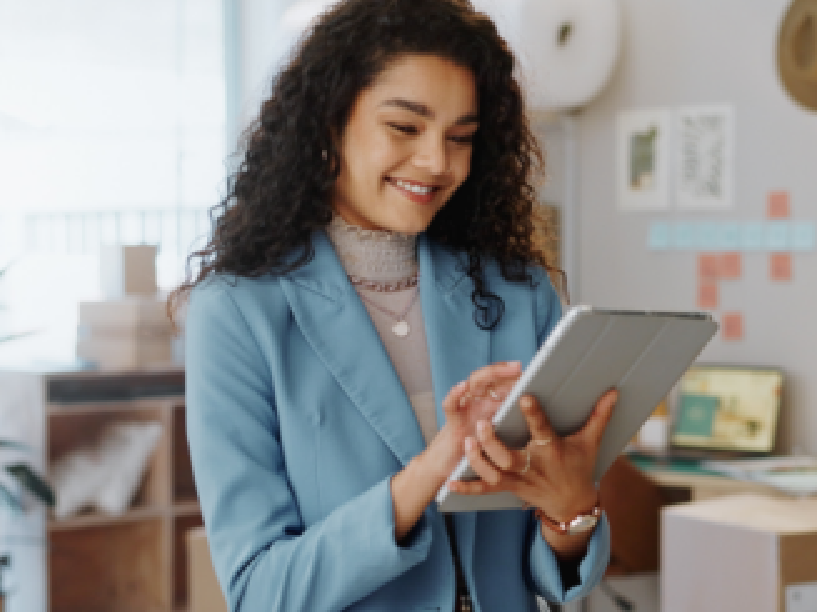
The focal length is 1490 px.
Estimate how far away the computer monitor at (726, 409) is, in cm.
421.9
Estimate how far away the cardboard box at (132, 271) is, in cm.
470.3
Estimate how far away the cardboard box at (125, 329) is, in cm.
463.3
